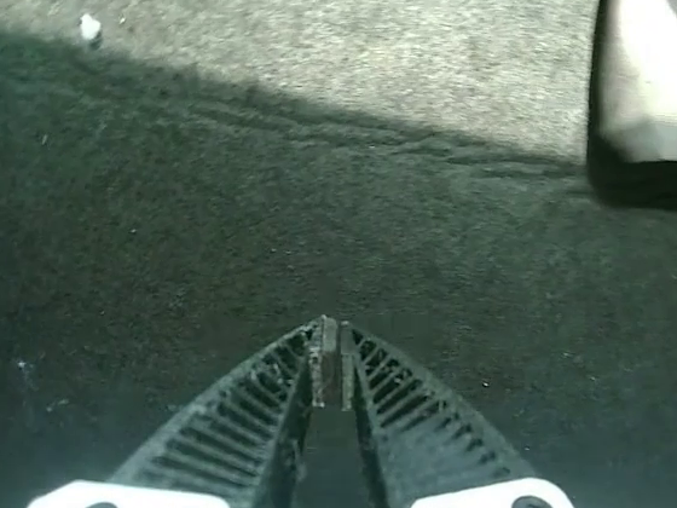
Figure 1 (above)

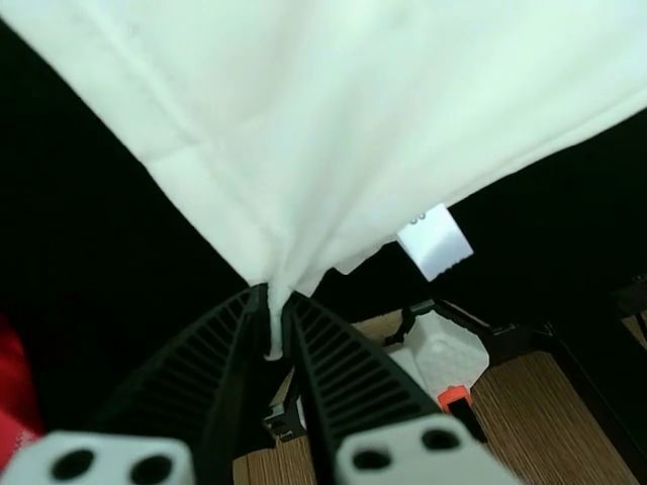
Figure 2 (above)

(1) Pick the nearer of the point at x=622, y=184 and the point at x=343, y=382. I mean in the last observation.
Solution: That's the point at x=343, y=382.
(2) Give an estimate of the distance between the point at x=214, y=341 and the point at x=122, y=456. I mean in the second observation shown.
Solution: About 37 millimetres, straight-line.
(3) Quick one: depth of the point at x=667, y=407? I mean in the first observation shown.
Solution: Roughly 231 millimetres from the viewpoint.
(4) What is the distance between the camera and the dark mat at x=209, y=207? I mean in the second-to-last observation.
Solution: It's 238 millimetres away.
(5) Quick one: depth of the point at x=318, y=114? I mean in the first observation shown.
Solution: Somewhere near 239 millimetres.
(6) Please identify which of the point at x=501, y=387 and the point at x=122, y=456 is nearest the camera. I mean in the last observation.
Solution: The closer one is the point at x=122, y=456.
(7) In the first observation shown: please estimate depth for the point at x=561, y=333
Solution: Maybe 233 millimetres.
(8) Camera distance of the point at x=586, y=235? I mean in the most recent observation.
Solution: The depth is 218 millimetres.
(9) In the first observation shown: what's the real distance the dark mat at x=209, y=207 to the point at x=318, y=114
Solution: Approximately 62 millimetres.
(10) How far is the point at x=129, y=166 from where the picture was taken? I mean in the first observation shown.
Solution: Somewhere near 239 millimetres.
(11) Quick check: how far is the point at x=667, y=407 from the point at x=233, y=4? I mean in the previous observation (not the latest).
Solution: 256 millimetres
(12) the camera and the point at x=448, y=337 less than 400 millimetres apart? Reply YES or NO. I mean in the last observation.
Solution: YES
